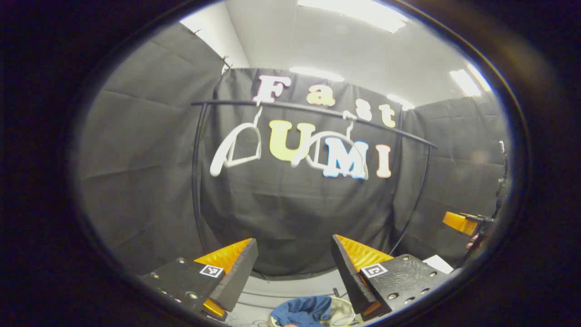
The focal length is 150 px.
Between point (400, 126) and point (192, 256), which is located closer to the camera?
point (192, 256)

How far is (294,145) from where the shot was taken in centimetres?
99.7

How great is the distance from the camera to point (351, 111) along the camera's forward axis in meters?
1.055

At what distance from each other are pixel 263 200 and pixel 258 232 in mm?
285

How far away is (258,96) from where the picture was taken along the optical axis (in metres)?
0.949

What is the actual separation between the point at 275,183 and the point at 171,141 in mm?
727

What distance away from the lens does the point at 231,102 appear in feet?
1.300

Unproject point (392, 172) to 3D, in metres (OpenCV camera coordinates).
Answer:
(0.900, 0.073, 1.059)

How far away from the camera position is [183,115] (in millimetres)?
654

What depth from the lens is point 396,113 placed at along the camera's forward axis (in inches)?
41.67

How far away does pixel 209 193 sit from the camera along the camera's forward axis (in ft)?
2.845

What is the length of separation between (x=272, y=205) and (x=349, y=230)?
0.674m

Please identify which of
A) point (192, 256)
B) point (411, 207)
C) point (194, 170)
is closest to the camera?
point (194, 170)

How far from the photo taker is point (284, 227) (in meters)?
0.931

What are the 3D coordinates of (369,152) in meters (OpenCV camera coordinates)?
(0.618, -0.119, 1.024)

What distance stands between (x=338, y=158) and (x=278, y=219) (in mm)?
658

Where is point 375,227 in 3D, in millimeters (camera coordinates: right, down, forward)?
(774, 642, 1050)

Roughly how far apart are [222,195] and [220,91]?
2.836 ft

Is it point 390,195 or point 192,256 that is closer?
point 192,256

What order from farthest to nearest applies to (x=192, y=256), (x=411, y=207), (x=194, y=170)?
(x=411, y=207)
(x=192, y=256)
(x=194, y=170)

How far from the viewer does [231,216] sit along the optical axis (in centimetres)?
88.9

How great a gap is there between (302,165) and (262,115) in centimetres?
49.5
